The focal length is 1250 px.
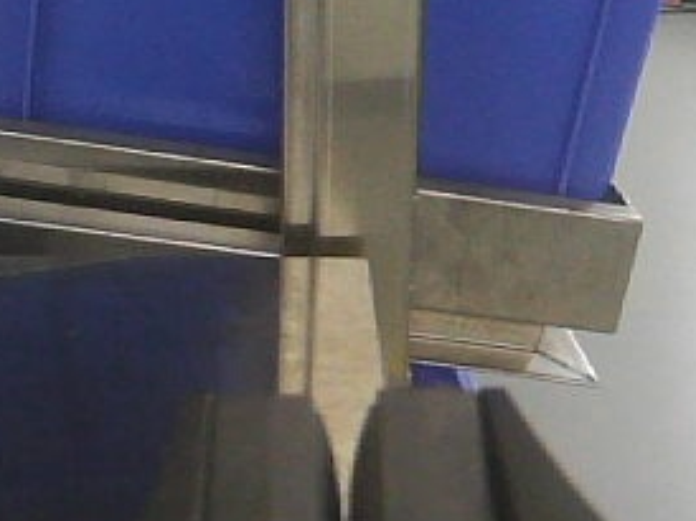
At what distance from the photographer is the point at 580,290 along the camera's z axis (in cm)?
68.3

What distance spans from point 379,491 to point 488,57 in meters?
0.587

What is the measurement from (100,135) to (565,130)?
25.2 cm

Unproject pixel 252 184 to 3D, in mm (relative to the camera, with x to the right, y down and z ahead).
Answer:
(-49, -39, 647)

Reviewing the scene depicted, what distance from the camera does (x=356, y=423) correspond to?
0.460 meters

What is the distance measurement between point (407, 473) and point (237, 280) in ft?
1.540

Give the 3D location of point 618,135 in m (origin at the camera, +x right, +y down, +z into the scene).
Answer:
(0.150, -0.069, 0.696)

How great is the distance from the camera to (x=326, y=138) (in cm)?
60.1

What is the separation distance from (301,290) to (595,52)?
0.227 meters

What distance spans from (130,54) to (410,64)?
6.28 inches

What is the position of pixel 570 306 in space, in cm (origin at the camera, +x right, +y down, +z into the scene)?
(12.0, 2.4, 68.5)

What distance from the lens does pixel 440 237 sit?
667mm

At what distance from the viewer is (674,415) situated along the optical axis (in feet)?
6.711

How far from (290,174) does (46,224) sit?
122mm

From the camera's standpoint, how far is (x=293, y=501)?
103 millimetres

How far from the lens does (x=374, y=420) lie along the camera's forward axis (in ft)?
0.361

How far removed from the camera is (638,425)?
2.010 meters

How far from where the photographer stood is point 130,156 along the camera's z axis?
64.1cm
